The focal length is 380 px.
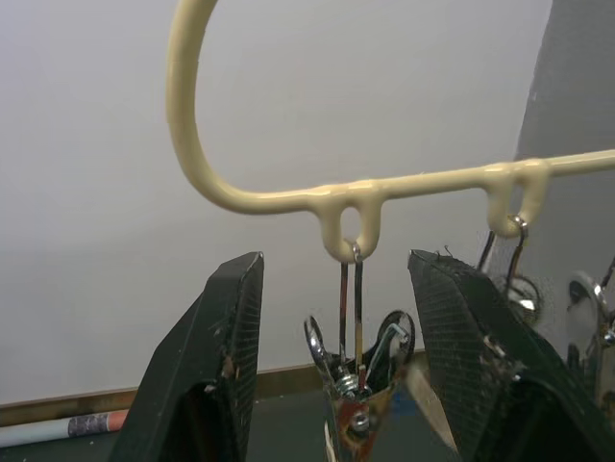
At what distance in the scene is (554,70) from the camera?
752 mm

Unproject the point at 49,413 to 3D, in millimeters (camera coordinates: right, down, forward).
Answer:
(-651, 471, 957)

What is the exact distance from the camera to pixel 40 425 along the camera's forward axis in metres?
0.926

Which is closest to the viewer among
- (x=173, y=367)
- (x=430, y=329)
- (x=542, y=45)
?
(x=173, y=367)

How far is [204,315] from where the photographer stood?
7.1 cm

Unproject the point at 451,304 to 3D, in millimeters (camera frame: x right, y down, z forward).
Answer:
(30, 16, 78)

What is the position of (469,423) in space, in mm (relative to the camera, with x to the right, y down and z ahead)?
(31, 36, 70)

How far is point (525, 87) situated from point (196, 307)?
0.956 meters

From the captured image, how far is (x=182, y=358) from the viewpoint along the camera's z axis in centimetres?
6.3

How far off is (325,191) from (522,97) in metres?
0.908

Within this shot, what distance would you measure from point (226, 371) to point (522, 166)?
0.108 m

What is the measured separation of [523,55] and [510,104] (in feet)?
0.329

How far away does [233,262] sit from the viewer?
9.0 cm

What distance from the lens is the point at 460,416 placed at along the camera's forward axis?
7.3cm

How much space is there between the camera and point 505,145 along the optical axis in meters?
0.869

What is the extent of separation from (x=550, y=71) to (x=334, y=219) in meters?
0.878

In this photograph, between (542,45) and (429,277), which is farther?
(542,45)

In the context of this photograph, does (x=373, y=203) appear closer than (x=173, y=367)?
No

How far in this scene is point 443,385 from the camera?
8.1 centimetres

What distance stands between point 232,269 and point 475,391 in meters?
0.054

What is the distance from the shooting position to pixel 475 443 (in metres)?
0.067

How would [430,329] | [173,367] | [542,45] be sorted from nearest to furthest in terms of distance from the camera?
1. [173,367]
2. [430,329]
3. [542,45]

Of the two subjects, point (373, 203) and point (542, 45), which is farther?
point (542, 45)
